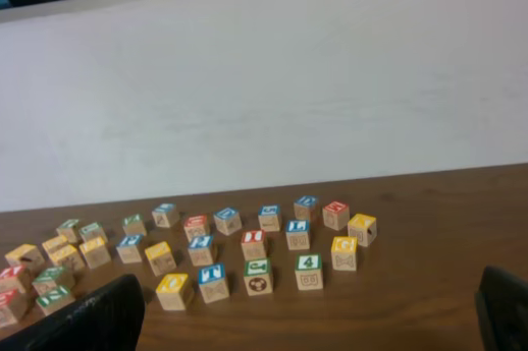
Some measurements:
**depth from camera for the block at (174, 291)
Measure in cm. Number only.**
37.5

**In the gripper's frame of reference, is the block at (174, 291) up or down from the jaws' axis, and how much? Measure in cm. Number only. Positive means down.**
19.9

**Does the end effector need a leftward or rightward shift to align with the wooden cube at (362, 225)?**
right

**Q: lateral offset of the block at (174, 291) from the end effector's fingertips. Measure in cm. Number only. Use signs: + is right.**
-14.8

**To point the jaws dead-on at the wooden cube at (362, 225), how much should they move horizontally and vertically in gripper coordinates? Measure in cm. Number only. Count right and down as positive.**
(7.7, 16.8)

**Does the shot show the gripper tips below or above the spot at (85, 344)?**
above

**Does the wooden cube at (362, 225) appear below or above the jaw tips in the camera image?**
above

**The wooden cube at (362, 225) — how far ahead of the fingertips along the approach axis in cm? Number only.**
31.0

